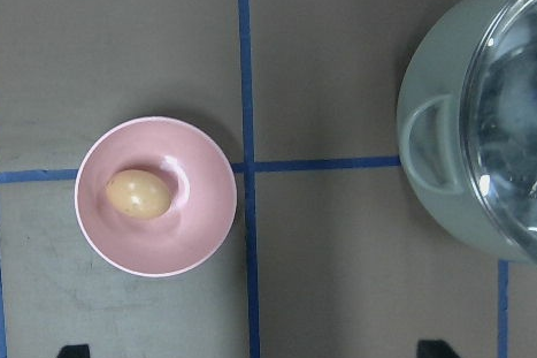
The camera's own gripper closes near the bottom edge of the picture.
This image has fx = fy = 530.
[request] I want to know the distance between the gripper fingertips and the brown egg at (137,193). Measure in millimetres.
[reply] approx. 314mm
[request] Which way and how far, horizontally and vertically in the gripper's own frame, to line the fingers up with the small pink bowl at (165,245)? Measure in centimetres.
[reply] left 5.2cm, then down 5.1cm
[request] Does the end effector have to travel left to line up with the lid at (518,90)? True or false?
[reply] false
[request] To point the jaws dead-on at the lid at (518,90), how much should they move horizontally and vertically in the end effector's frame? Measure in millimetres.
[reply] right 248mm, then up 89mm
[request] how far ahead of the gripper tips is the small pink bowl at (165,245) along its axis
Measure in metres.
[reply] approx. 0.319m
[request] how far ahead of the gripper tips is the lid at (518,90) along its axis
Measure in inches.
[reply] approx. 11.6in
